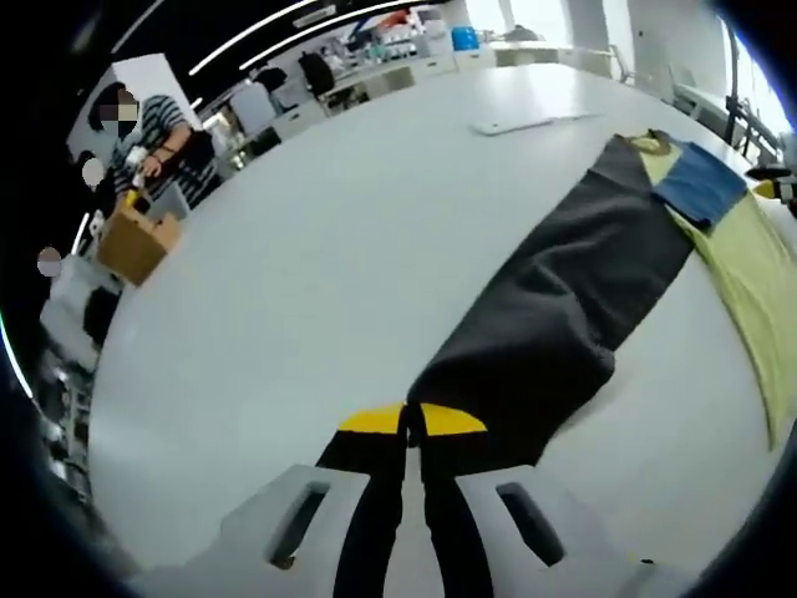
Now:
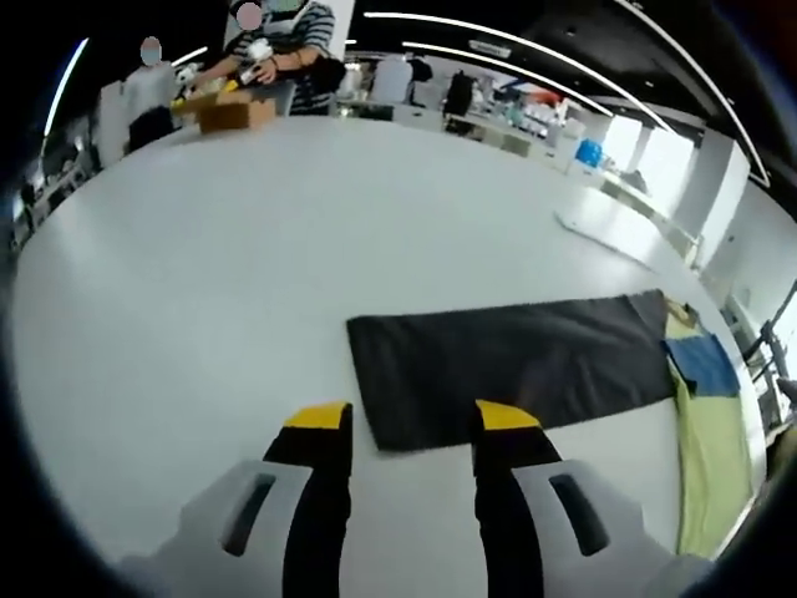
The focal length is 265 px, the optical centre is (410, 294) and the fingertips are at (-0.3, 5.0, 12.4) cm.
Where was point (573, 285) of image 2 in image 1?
[537, 195]
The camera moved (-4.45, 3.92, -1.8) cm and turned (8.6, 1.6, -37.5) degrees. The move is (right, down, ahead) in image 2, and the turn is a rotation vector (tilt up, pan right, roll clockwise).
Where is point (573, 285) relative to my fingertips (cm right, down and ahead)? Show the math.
In image 1: (537, 195)
Lens distortion: large, but it mostly cancels out here
With the camera's turn undone = (537, 195) rotated by (-8.6, -1.6, 37.5) degrees = (547, 327)
Shift in y = 327 - 285 = 42 px
Pixels from centre = 327 - 294 = 33 px
Depth = (focal length × move down - pixels from centre × move ahead) / shift = (265 × 3.92 - 33 × (-1.8)) / 42 = (1038.8 - (-59.4)) / 42 = 1098.2 / 42 = 26.1 cm
Right of the camera ≈ 18.6 cm
Down from the camera ≈ -0.9 cm
Offset = (right, down, depth) - fingertips = (18.6, -0.9, 26.1) - (-0.3, 5.0, 12.4) = (18.9, -5.9, 13.7) cm
Between the fingers? no
